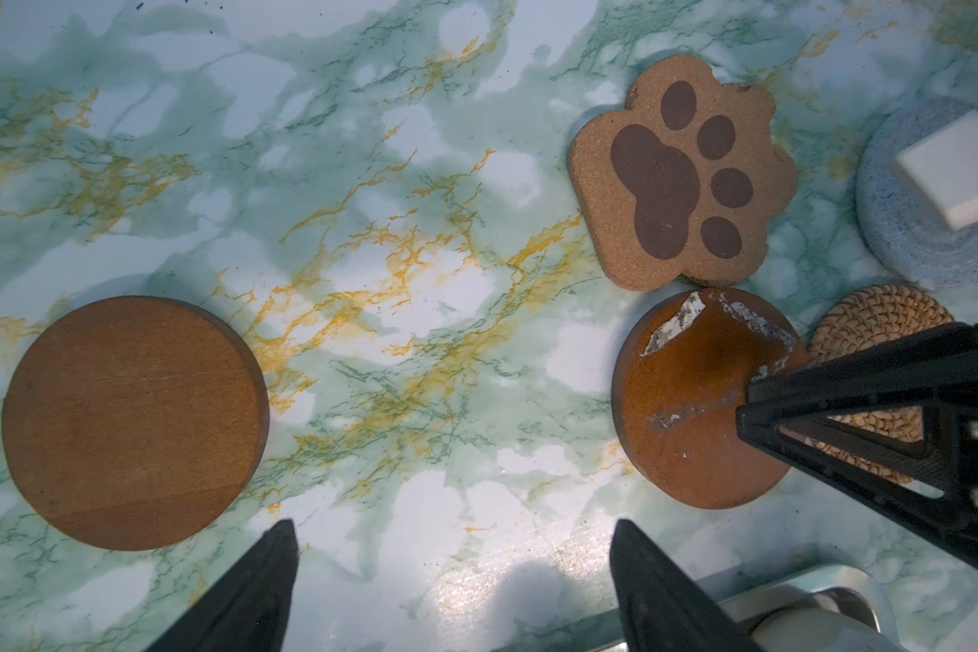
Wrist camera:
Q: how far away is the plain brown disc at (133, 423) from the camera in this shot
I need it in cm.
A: About 17.6 cm.
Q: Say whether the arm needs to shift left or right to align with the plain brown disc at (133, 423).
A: Left, as far as I can tell.
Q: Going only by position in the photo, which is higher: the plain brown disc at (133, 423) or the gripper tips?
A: The plain brown disc at (133, 423) is higher in the photo.
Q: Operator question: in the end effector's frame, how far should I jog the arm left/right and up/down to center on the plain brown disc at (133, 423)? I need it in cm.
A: Shift 14.4 cm to the left and 3.1 cm down.
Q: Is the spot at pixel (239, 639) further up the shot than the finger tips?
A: No.
